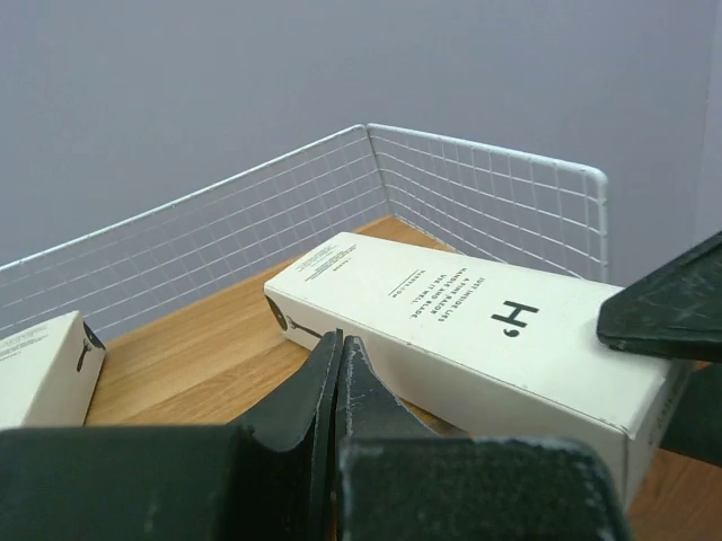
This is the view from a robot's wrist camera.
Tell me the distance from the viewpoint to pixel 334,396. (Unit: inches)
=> 3.7in or so.
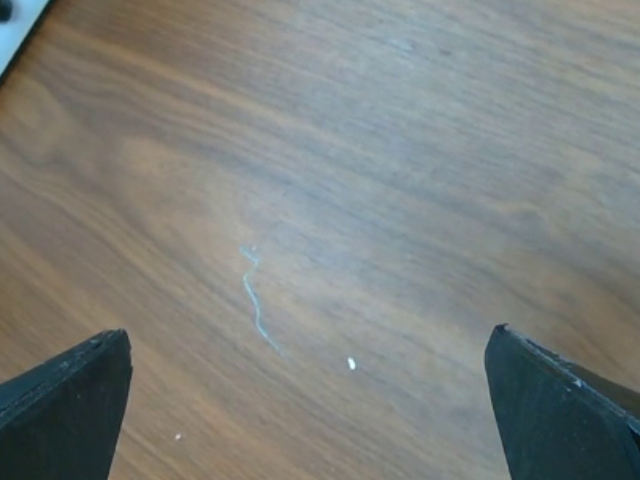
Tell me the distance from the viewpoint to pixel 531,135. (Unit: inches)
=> 9.6in or so.
